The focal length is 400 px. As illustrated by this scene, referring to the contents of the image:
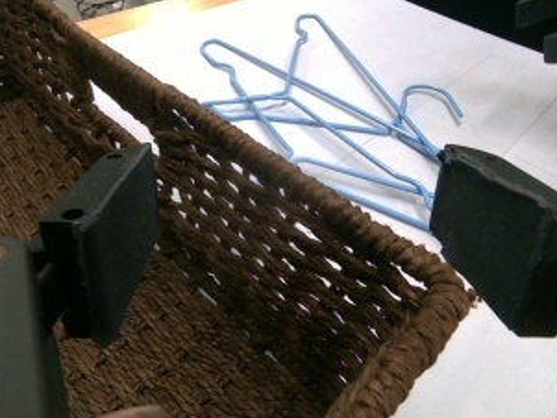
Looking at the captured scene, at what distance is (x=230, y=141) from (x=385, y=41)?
0.42 metres

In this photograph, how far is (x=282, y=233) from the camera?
0.16m

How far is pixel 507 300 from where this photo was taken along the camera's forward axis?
86mm

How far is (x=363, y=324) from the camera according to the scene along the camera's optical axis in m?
0.15

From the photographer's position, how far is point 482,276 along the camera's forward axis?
95 mm

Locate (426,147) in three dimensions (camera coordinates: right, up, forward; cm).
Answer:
(13.1, 5.5, 35.8)

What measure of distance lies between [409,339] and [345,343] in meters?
0.06

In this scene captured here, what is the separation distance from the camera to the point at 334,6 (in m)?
0.56

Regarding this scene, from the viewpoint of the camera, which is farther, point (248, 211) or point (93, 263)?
point (248, 211)

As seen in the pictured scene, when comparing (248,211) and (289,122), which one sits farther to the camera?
(289,122)

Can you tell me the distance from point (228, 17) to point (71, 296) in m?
0.50

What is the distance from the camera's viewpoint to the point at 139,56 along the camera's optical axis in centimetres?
41.4

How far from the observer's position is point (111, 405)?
188 mm

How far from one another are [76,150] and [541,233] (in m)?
0.30

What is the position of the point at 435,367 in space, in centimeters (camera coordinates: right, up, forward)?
(8.7, -8.7, 22.3)

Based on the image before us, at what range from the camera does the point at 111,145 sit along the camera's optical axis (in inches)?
9.37

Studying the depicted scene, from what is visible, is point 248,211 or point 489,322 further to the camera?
point 489,322

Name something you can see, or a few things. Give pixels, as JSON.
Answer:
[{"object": "hangers", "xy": [285, 95]}]
